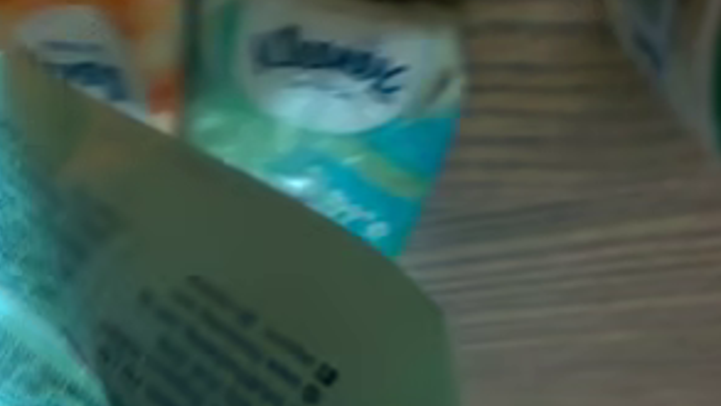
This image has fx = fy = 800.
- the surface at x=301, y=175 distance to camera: 16.5 centimeters
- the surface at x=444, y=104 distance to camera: 16.3 centimeters
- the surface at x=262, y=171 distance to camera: 16.4 centimeters
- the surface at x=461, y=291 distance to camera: 21.8 centimeters
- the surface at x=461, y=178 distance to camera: 20.1 centimeters
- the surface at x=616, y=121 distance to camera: 19.4 centimeters
